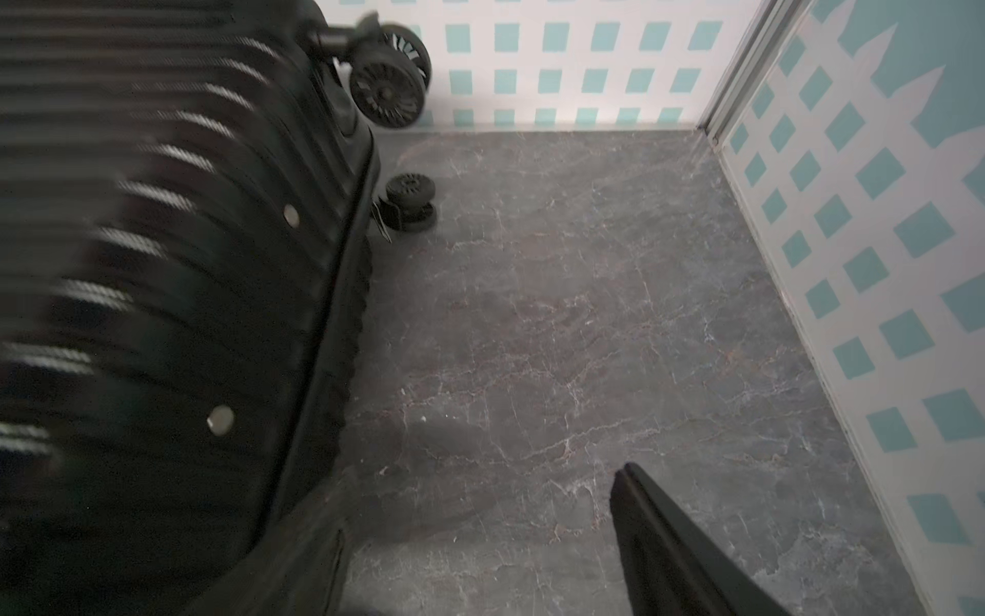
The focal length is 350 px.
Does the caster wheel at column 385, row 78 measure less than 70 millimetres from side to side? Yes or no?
Yes.

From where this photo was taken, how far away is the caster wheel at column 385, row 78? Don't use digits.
Two hundred thirty-nine millimetres.

